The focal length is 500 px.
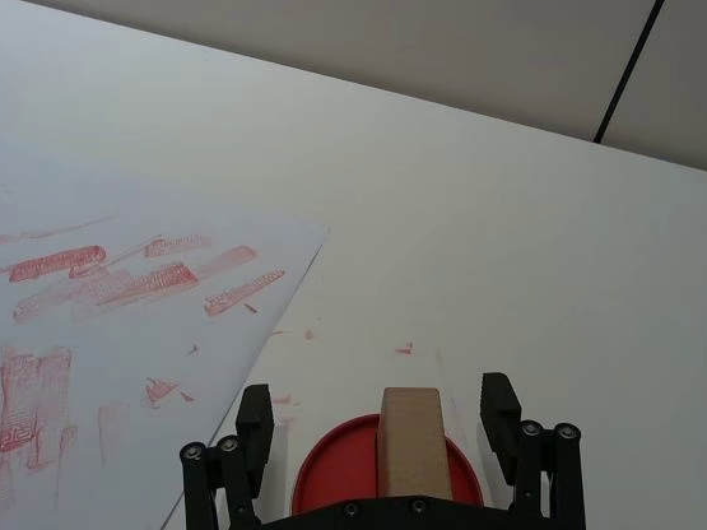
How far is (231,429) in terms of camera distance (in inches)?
7.63

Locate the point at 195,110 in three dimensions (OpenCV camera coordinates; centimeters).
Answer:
(-11.0, -10.8, 35.0)

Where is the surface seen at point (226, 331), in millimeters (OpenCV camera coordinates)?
(-57, 30, 226)

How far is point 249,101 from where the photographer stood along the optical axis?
364 millimetres

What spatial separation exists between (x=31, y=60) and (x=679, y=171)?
0.48 meters

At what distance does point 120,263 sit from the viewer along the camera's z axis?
250mm

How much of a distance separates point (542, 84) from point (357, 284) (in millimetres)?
226

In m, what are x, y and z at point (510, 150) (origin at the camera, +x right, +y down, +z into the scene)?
(0.110, -0.080, 0.349)

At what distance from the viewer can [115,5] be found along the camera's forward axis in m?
0.43

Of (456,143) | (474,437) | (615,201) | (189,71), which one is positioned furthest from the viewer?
(189,71)

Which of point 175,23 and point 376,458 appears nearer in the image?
point 376,458

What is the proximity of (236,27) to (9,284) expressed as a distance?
10.89 inches

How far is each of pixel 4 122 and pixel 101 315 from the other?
0.18 meters

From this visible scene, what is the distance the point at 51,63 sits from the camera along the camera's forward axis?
1.233 ft

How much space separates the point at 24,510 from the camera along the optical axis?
169 mm

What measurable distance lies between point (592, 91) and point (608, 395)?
235mm

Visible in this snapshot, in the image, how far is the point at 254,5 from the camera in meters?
0.40

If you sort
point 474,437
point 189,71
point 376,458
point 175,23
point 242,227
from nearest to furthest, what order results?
point 376,458, point 474,437, point 242,227, point 189,71, point 175,23

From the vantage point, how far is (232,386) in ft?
0.68

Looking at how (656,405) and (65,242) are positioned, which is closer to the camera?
(656,405)

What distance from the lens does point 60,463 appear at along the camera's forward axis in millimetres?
181

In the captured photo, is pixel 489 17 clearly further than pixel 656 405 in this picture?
Yes

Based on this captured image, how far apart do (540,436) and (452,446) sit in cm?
4.2
